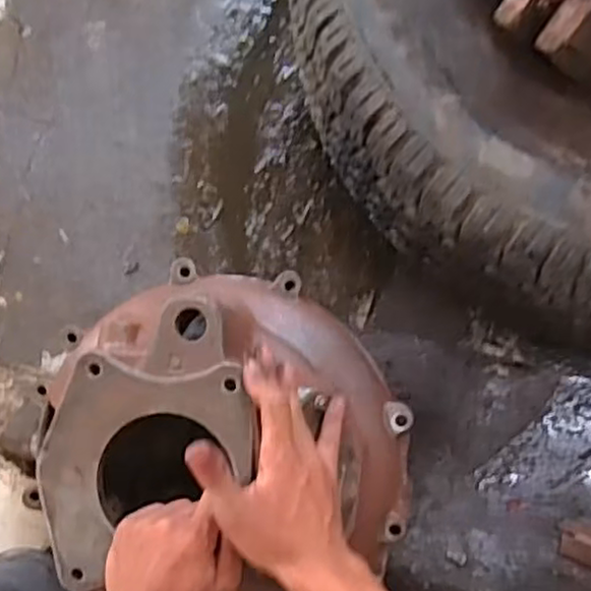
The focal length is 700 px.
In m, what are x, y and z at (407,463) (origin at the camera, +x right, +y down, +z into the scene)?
(0.105, 0.161, 0.657)

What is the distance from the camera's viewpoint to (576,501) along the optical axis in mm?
649

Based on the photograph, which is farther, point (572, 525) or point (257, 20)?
point (257, 20)

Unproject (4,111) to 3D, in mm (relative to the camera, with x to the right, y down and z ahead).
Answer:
(-327, -194, 827)

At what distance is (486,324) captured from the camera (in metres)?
0.721

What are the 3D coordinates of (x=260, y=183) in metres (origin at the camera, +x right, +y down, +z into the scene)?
(-0.039, -0.105, 0.775)

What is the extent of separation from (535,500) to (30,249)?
1.901ft

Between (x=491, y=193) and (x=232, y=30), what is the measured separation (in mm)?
395

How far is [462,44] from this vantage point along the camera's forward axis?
2.057 ft

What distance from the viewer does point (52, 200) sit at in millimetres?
786

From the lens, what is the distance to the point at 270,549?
0.435 m

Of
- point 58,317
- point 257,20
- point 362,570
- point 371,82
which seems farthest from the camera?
point 257,20

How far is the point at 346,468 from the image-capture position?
0.561 metres

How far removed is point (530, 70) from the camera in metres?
0.638

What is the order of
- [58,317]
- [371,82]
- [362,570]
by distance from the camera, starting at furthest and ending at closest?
[58,317]
[371,82]
[362,570]

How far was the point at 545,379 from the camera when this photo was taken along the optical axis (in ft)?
2.273

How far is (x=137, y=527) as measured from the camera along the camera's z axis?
1.536 ft

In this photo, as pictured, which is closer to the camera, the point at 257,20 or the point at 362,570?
the point at 362,570

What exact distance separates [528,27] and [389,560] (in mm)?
451

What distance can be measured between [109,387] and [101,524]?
10.5 cm

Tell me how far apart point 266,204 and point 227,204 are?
4.0 cm

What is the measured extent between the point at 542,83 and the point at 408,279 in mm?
194
